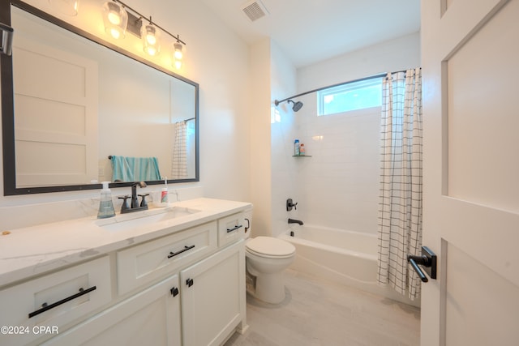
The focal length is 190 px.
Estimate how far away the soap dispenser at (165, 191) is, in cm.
129.3
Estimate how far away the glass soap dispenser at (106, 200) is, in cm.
99.8
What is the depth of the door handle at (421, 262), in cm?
57.8
